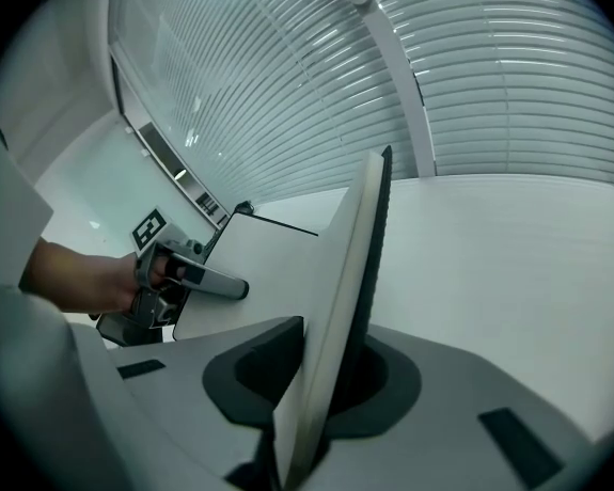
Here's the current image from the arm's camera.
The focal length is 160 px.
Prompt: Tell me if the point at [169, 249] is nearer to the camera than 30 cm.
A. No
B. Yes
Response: B

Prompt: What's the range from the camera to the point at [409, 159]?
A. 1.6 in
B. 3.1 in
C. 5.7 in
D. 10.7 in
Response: D

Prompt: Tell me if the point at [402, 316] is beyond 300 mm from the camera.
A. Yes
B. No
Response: B

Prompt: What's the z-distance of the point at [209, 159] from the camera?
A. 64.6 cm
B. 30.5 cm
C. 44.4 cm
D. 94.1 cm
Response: A

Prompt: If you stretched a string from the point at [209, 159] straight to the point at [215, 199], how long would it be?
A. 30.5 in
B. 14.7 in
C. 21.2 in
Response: B

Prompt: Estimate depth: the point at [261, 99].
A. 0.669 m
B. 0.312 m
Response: B

